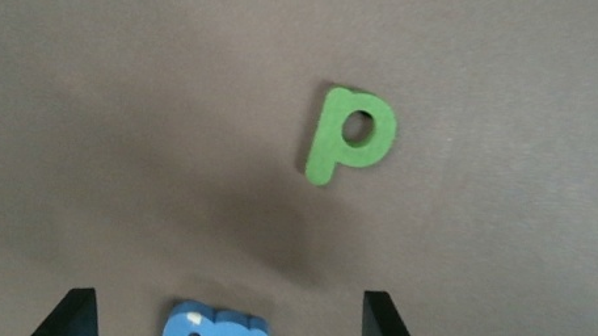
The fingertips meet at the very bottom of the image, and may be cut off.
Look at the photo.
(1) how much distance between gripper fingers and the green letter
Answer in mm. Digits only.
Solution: 65
